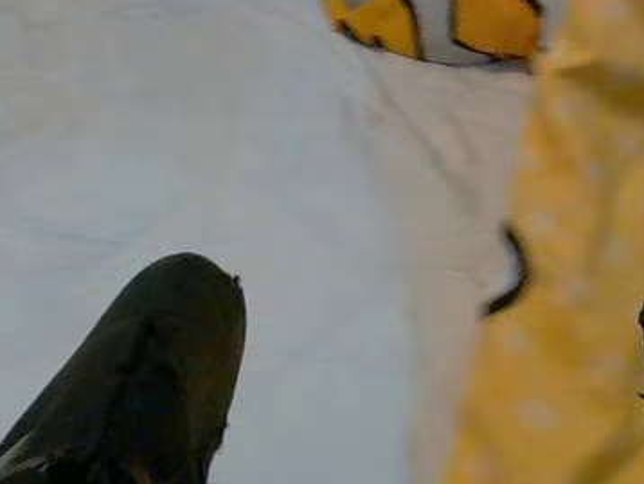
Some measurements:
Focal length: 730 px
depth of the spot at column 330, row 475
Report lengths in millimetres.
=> 269
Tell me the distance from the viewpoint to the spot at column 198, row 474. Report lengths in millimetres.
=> 77
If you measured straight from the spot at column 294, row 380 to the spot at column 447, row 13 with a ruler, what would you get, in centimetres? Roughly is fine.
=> 26
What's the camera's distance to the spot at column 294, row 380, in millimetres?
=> 296
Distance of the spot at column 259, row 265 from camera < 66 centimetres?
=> Yes.
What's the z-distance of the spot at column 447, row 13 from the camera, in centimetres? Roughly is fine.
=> 44
